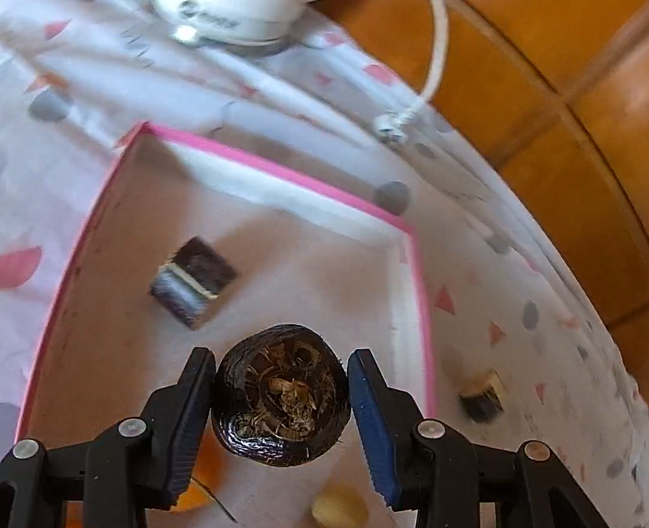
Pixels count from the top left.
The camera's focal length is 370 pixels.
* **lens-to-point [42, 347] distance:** 4.1 inches
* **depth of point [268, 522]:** 5.6 inches
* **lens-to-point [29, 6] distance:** 7.7 inches
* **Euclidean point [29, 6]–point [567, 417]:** 29.3 inches
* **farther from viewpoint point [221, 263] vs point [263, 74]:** Point [263, 74]
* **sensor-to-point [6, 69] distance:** 6.3 inches
